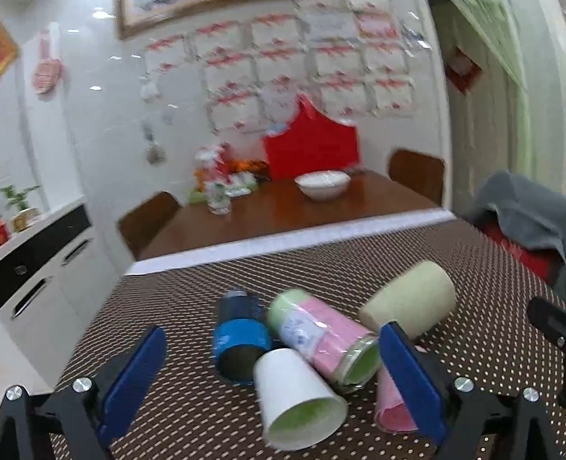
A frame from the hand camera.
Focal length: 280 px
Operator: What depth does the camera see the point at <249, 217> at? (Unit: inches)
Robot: The camera is 32.5 in from the point at <249, 217>.
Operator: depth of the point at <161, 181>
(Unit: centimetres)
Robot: Depth: 134.0 cm.
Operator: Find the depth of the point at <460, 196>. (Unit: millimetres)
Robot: The point at <460, 196> sits about 2128 mm away.
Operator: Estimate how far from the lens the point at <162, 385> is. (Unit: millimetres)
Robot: I'd say 292 mm.
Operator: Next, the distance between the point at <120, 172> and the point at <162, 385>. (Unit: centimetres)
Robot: They're about 134.3 cm apart.
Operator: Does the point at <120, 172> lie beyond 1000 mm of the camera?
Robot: yep
